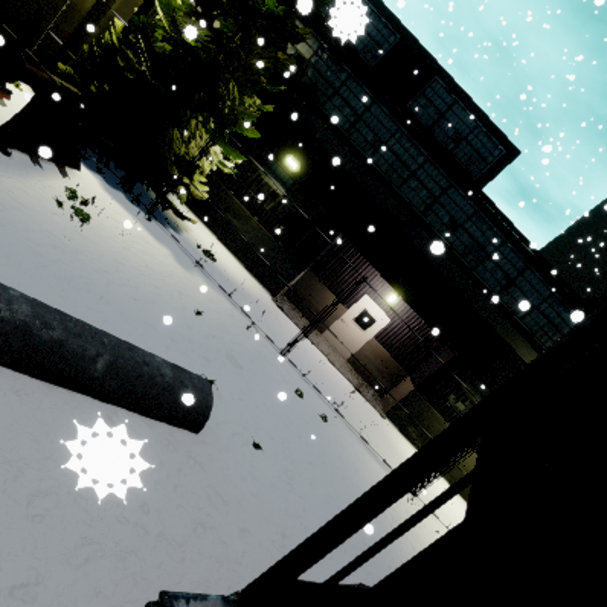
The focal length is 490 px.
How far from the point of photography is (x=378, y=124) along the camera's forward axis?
17.6 m

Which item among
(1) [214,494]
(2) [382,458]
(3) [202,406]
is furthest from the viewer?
(2) [382,458]

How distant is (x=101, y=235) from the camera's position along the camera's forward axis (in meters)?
9.69

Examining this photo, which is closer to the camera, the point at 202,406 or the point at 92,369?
the point at 92,369

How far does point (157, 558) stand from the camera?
4.51 meters

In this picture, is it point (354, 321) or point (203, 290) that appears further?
point (354, 321)

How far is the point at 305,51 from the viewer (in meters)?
17.6

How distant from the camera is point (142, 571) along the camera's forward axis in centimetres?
426

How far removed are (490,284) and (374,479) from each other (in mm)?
9122

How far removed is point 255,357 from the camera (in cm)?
1153

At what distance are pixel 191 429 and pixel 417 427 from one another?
13.3 meters

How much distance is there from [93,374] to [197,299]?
5.94 m

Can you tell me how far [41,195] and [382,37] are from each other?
1608cm

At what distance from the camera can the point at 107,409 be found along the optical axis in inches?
223

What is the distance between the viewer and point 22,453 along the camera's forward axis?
13.8 feet

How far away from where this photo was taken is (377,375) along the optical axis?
2026 centimetres

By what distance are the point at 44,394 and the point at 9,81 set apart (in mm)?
5552

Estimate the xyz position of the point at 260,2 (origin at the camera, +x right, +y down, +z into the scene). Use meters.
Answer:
(-1.12, -7.50, 12.94)

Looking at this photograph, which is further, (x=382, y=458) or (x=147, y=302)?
(x=382, y=458)

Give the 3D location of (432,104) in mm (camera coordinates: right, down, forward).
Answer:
(5025, -7713, 20204)

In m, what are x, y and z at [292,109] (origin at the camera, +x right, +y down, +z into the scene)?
(-0.43, -6.71, 17.72)

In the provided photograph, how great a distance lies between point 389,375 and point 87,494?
55.1 feet

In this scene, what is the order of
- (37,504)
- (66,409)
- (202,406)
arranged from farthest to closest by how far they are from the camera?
1. (202,406)
2. (66,409)
3. (37,504)
